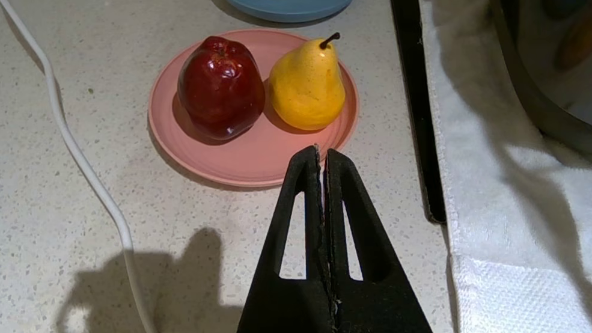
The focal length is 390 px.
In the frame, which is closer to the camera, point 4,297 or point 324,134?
point 4,297

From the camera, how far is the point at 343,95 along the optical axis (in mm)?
341

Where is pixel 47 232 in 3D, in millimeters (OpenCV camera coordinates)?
(-191, 51, 288)

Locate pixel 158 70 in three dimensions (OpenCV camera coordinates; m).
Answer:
(-0.139, -0.097, 0.389)

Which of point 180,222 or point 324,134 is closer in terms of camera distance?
point 180,222

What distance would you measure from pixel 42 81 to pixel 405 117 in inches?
13.98

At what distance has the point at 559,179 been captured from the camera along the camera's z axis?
0.34m

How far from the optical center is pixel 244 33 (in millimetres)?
409

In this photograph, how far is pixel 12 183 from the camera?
31.0cm

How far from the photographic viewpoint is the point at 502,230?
0.31 meters

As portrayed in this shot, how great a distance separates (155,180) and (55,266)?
0.10 m

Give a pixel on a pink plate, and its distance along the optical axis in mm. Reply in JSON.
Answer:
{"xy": [247, 161], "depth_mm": 332}

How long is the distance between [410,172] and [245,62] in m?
0.17

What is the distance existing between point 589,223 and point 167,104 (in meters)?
0.37

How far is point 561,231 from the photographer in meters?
0.32

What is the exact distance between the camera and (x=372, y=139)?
359 millimetres

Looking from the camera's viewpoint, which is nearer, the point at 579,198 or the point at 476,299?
the point at 476,299

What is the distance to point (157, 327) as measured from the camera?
0.26 metres
